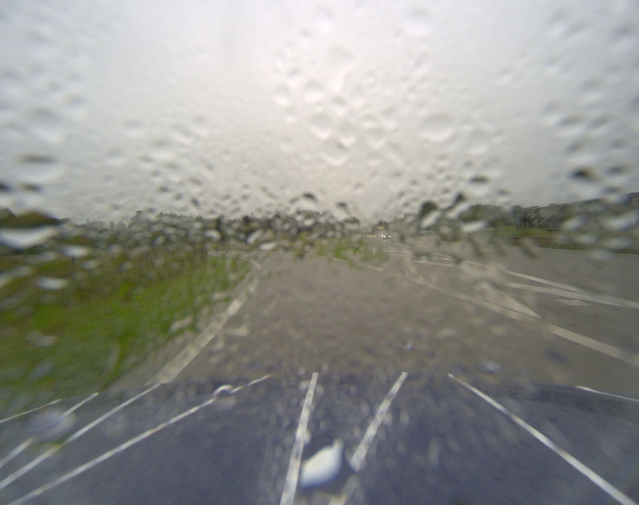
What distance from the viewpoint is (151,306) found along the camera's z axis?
25.0 feet

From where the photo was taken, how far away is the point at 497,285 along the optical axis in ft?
25.4

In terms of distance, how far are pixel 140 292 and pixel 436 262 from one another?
13299 millimetres

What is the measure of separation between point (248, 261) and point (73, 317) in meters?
15.8

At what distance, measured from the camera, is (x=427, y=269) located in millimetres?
11399

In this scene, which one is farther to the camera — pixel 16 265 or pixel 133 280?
pixel 16 265

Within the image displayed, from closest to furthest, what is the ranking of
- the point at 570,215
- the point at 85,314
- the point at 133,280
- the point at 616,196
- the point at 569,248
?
the point at 85,314 < the point at 133,280 < the point at 569,248 < the point at 616,196 < the point at 570,215

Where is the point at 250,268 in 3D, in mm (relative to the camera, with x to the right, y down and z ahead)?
(-4144, 937, 15602)

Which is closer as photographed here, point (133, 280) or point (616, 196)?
point (133, 280)

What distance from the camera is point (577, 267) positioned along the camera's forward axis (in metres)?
10.1

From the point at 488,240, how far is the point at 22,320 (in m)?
33.2

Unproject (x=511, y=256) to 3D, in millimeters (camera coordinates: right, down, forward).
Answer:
(10882, 195, 15148)

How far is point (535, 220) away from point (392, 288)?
36.0 meters

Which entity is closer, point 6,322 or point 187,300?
point 6,322

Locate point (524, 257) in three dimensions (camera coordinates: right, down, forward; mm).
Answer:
(10891, 247, 14234)

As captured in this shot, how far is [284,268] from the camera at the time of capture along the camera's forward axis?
15.0 meters

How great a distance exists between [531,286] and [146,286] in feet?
41.0

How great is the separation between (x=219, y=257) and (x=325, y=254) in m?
13.0

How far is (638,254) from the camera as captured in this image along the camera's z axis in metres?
12.8

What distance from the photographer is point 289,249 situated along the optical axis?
1231 inches

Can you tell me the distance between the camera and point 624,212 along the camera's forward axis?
2178cm

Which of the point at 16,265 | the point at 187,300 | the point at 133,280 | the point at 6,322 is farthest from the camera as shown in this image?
the point at 16,265

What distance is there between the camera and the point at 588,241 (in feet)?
51.8
